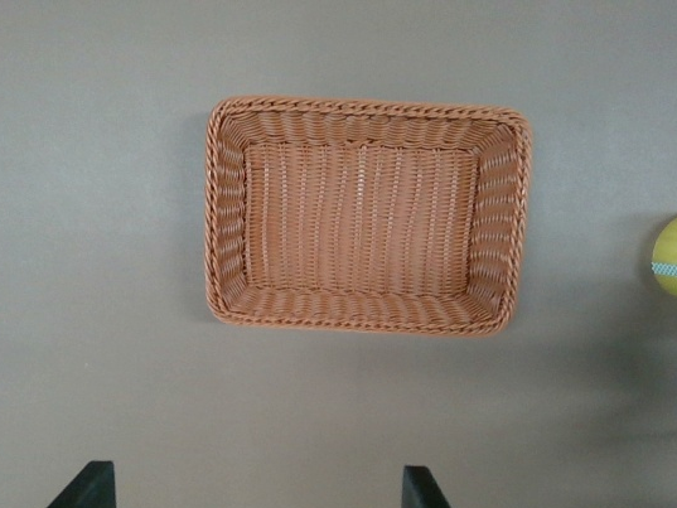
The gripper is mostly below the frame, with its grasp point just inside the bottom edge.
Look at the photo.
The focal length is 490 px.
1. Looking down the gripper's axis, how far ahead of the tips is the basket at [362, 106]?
36.5 cm.
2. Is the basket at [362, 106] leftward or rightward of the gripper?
Right.
